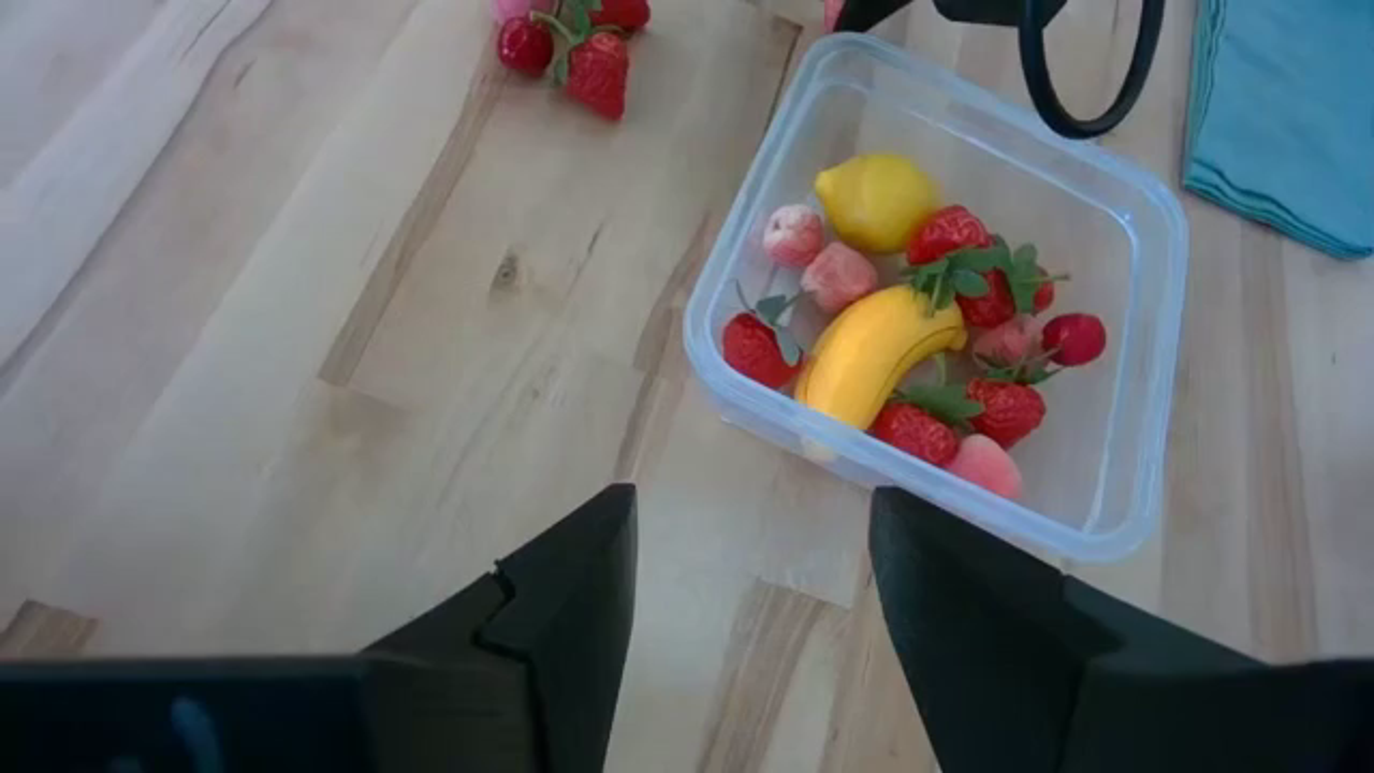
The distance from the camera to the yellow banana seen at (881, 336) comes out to 270mm.
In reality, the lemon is 47mm wide.
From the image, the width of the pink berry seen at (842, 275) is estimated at 27mm.
